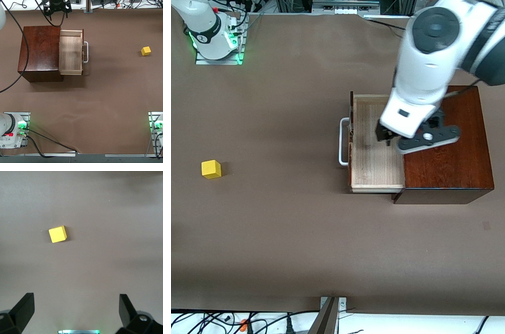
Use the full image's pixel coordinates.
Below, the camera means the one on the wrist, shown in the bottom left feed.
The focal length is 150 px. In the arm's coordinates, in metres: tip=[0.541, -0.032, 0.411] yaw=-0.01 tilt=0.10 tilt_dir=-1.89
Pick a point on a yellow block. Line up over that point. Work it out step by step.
Yellow block: pixel (58, 234)
Spot straight below the gripper: (86, 238)
Gap right in the image ≈ -0.101 m
Gap up in the image ≈ 0.023 m
Image right, in the arm's axes = (cos(yaw), sin(yaw)) = (cos(-0.01), sin(-0.01)) = (1.000, -0.010)
Image up, in the arm's axes = (-sin(yaw), cos(yaw)) = (0.010, 1.000)
Move = gap right × image right + gap up × image up = -0.101 × (1.000, -0.010) + 0.023 × (0.010, 1.000) = (-0.101, 0.024) m
New position = tip + move = (0.541, -0.032) + (-0.101, 0.024) = (0.440, -0.008) m
Distance to move = √((-0.101)² + 0.024²) = 0.104 m
Already lined up (within 0.02 m)? 0.104 ≥ 0.02, so no
